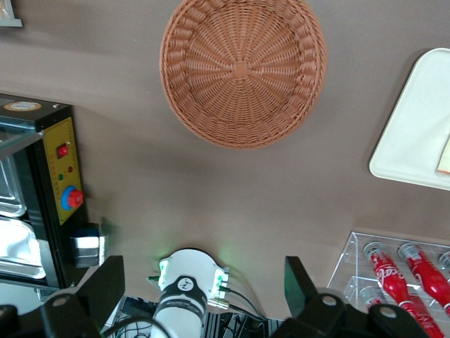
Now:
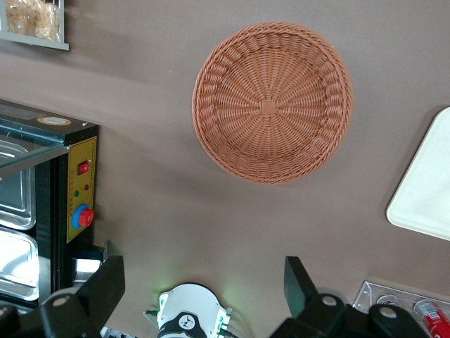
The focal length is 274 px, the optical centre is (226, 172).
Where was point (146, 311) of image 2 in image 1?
[149, 277]
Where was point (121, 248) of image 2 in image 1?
[116, 222]
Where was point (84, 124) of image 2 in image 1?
[55, 106]
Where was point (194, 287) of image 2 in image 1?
[190, 252]
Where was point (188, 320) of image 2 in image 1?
[186, 283]
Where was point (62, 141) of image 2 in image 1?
[33, 127]
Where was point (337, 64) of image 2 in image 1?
[306, 16]
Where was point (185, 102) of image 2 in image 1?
[154, 72]
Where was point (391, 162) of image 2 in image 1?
[371, 114]
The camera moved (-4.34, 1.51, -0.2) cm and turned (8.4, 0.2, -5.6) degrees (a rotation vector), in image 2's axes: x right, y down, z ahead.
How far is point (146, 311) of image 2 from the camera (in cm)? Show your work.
In image 1: (149, 277)
Lens distortion: small
Without the rotation = (149, 277) rotated by (-8.4, -0.2, 5.6) degrees = (130, 317)
Parallax in x = 130 - 146 = -16 px
Pixels from centre = 130 - 226 = -96 px
Depth = (focal length * move right - pixels from centre * move ahead) / parallax = (274 * (-4.34) - (-96) * (-0.2)) / (-16) = (-1189.16 - 19.2) / (-16) = -1208.36 / (-16) = 75.5 cm
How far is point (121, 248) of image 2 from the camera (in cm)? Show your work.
In image 1: (116, 222)
Lens distortion: small
Without the rotation = (116, 222) rotated by (-8.4, -0.2, 5.6) degrees = (104, 253)
Parallax in x = 104 - 121 = -17 px
Pixels from centre = 104 - 226 = -122 px
Depth = (focal length * move right - pixels from centre * move ahead) / parallax = (274 * (-4.34) - (-122) * (-0.2)) / (-17) = (-1189.16 - 24.4) / (-17) = -1213.56 / (-17) = 71.4 cm
